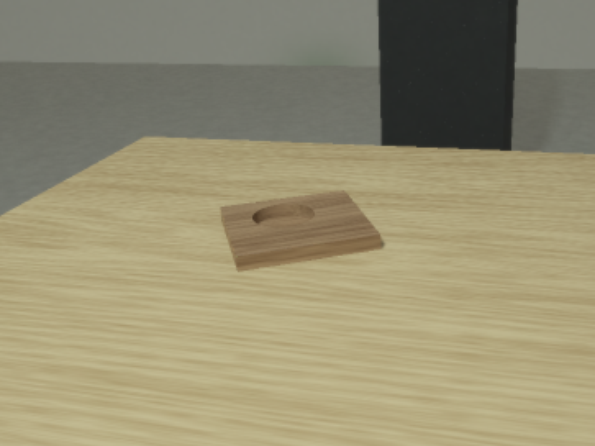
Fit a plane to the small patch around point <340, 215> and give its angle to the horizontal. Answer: Approximately 0°
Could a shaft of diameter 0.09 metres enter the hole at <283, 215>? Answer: Nope
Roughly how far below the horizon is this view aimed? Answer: Approximately 23°
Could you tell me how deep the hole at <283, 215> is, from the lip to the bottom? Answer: Approximately 0.01 metres
